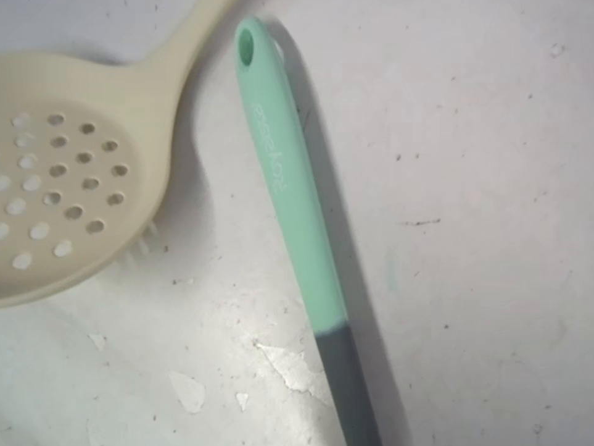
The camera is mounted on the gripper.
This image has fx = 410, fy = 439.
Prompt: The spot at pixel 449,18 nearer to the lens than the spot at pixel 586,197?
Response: no

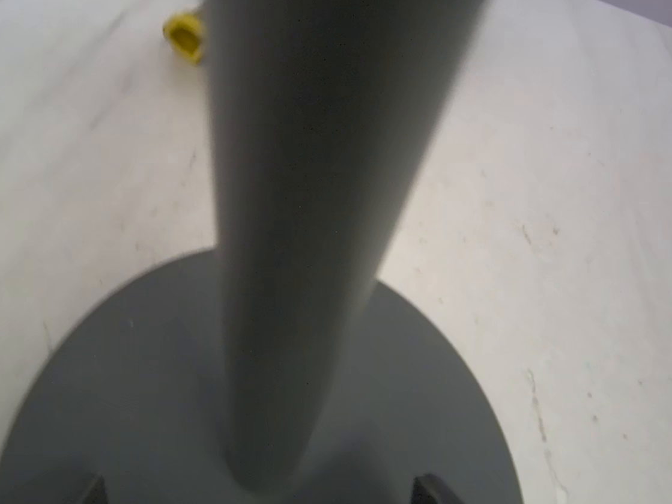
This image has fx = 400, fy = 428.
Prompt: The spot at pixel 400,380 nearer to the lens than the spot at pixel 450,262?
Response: yes

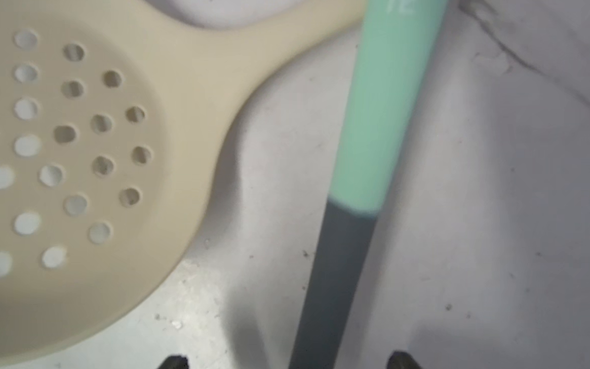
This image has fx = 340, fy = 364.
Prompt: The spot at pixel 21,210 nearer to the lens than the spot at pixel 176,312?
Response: yes

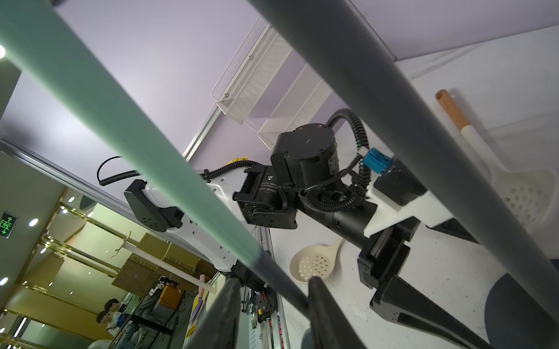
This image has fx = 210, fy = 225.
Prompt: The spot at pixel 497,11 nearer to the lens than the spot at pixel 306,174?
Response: no

